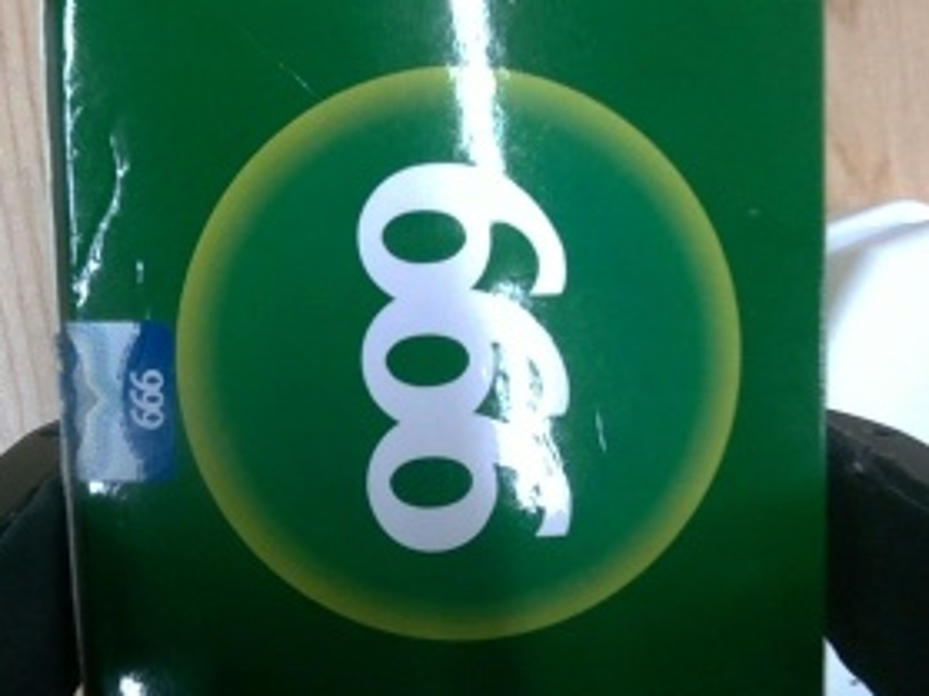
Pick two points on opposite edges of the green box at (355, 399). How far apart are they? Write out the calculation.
Physical size ≈ 7.4 cm
Edges: (64, 399), (820, 399)
Apparent size = 820 - 64 = 756 px
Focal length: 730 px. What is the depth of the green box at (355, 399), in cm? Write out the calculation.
Distance from the camera = focal length × physical size / apparent size = 730 × 7.4 / 756 = 7.1 cm
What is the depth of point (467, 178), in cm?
6.8
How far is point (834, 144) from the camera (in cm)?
14.6
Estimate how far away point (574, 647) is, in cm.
7.1
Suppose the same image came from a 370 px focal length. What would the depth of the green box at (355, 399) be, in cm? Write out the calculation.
Distance from the camera = focal length × physical size / apparent size = 370 × 7.4 / 756 = 3.6 cm
